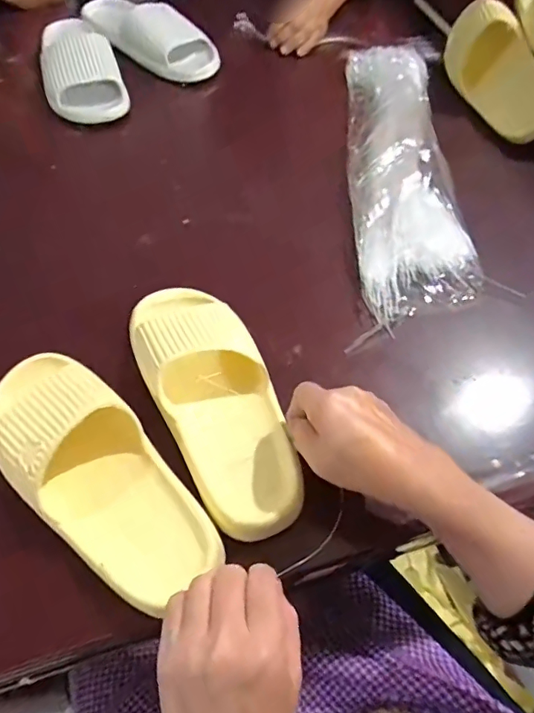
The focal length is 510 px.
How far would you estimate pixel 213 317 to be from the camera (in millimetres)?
494

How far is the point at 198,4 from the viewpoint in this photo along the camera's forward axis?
1.06 meters

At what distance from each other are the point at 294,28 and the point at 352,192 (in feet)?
1.31

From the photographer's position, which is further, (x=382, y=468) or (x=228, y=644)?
(x=382, y=468)

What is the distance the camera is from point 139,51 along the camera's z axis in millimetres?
759

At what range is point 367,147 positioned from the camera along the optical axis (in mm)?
663

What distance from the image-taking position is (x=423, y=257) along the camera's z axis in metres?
0.55

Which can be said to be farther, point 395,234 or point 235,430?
point 395,234

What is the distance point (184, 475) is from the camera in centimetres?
42.6

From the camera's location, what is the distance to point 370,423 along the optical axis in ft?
1.19

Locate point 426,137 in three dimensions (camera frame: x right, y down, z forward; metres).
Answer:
(0.210, -0.288, 0.666)

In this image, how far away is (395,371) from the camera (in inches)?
20.96

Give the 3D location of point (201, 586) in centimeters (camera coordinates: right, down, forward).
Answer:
(-3.9, 13.8, 30.4)

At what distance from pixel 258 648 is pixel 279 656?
15mm

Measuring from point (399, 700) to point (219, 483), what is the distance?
11.45 inches

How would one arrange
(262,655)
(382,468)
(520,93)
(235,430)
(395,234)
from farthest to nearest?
(520,93), (395,234), (235,430), (382,468), (262,655)

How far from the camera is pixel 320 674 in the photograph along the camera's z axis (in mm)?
519

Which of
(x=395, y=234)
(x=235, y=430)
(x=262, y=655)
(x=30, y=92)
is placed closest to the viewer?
(x=262, y=655)

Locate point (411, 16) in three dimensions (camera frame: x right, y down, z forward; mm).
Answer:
(253, -594, 884)

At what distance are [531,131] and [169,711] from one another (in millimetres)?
754

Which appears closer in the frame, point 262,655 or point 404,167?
point 262,655

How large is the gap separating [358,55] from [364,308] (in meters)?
0.46

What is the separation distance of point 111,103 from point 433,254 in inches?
19.64
